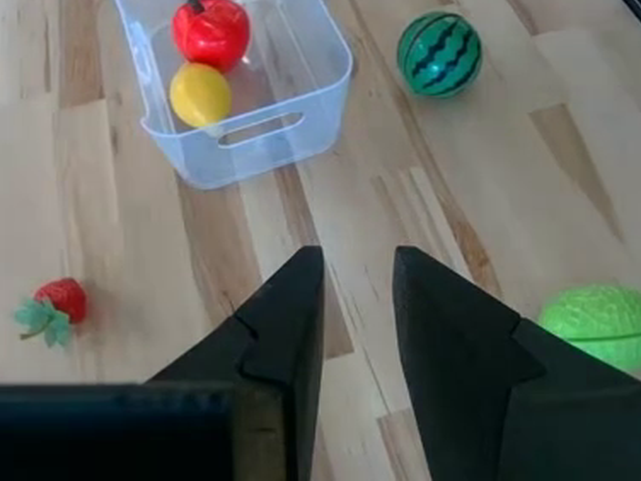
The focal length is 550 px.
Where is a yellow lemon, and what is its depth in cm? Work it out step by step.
Pixel: (198, 86)
Edge pixels: (169, 95), (230, 95)
Apparent span = 230 - 169 = 61 px
Physical span ~ 4.3 cm
Depth = focal length * physical span / apparent span = 550 * 4.3 / 61 = 38.8 cm
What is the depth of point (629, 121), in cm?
41.4
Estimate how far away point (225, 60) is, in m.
0.419
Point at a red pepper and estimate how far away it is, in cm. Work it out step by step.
Pixel: (208, 19)
Edge pixels: (173, 18), (248, 42)
Apparent span = sqrt((248 - 173)**2 + (42 - 18)**2) = 79 px
Physical span ~ 5.8 cm
Depth = focal length * physical span / apparent span = 550 * 5.8 / 79 = 40.4 cm
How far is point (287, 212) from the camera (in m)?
0.390
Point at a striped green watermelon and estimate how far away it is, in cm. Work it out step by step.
Pixel: (440, 40)
Edge pixels: (439, 12), (439, 96)
Apparent span = 96 - 12 = 84 px
Physical span ~ 6.0 cm
Depth = focal length * physical span / apparent span = 550 * 6.0 / 84 = 39.3 cm
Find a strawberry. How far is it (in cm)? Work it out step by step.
Pixel: (53, 311)
Edge pixels: (34, 295), (70, 331)
Apparent span = sqrt((70 - 34)**2 + (331 - 295)**2) = 51 px
Physical span ~ 3.1 cm
Depth = focal length * physical span / apparent span = 550 * 3.1 / 51 = 33.4 cm
